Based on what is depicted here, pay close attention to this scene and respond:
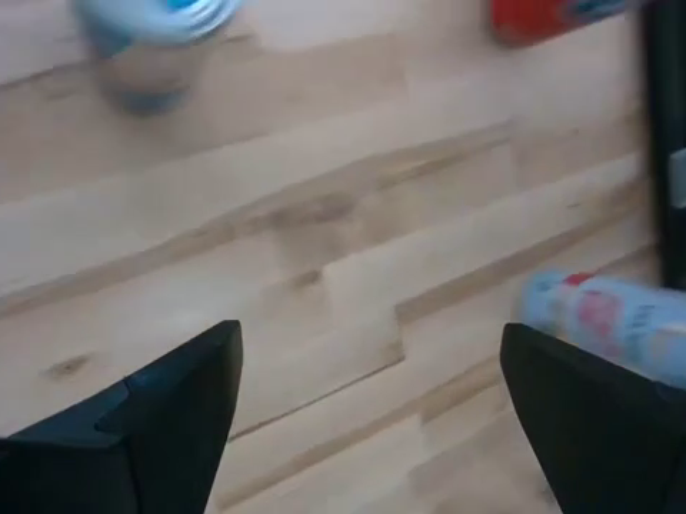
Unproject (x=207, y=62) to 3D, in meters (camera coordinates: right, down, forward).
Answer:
(-0.075, -0.109, 0.256)

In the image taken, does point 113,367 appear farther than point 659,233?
No

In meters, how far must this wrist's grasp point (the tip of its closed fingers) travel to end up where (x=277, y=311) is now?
0.190

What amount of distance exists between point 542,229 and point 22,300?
1.181 feet

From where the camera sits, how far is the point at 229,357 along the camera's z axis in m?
0.093

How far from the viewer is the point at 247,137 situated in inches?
10.63

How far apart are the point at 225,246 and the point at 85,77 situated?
0.113m

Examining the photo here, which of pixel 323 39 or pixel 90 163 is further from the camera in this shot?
pixel 323 39

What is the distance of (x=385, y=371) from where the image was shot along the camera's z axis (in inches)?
13.09

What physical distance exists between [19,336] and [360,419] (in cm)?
21.7

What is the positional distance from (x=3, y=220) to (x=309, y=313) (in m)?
0.175

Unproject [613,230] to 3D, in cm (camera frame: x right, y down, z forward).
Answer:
(23.8, -2.3, 41.1)

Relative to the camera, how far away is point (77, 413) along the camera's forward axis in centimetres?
6.2

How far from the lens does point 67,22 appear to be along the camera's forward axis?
0.227 m

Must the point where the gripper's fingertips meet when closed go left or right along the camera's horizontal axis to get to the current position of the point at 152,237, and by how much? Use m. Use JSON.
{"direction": "left", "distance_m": 0.114}

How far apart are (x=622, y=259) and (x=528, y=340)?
1.270ft

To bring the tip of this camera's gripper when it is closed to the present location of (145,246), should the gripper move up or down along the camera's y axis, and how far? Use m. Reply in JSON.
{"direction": "up", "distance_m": 0.026}

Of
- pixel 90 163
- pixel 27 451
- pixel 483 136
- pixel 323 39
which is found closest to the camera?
pixel 27 451

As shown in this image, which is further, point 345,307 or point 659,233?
point 659,233

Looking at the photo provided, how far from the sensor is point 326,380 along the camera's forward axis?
0.314 m

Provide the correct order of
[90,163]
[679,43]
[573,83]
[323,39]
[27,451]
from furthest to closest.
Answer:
[679,43] → [573,83] → [323,39] → [90,163] → [27,451]

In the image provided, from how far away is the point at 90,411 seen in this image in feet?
0.204

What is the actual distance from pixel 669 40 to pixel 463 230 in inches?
9.90

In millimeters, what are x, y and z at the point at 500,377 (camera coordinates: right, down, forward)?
(129, 99, 379)

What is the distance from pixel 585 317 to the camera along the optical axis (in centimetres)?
32.5

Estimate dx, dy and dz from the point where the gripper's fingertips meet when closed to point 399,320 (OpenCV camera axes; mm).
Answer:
(33, 25, 222)

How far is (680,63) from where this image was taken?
404mm
